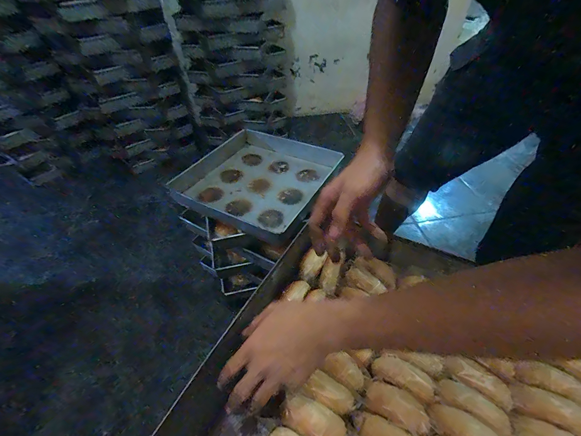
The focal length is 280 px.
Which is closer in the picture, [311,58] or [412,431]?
[412,431]

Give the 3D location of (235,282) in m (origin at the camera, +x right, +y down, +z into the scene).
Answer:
(-0.177, 0.207, 0.886)

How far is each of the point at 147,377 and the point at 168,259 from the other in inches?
13.13

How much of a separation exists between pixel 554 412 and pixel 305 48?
1.94 meters

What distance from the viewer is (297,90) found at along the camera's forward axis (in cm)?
182.4

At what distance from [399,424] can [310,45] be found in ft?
6.44

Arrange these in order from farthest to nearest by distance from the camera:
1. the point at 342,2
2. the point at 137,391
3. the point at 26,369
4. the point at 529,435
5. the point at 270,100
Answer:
the point at 342,2, the point at 270,100, the point at 137,391, the point at 26,369, the point at 529,435

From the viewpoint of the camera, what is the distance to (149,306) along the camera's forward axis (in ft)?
2.69

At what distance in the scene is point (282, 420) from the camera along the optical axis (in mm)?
372

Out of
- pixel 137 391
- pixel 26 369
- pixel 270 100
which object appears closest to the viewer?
pixel 26 369

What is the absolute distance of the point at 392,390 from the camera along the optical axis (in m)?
0.39

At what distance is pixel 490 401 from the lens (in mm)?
369

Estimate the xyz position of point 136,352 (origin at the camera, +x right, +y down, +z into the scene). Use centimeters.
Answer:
(-44.0, 38.6, 78.7)

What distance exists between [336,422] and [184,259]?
0.68m

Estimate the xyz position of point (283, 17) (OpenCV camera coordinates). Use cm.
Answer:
(-3.6, -108.1, 148.1)

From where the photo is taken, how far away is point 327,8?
1698 millimetres

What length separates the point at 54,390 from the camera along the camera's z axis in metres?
0.67

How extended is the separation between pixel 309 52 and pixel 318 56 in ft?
0.24

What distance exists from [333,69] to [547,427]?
2023 millimetres

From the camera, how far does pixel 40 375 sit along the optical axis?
65.5 cm

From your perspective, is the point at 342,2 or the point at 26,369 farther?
the point at 342,2

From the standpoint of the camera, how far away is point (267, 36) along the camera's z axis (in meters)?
1.39

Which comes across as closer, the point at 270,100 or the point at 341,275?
the point at 341,275
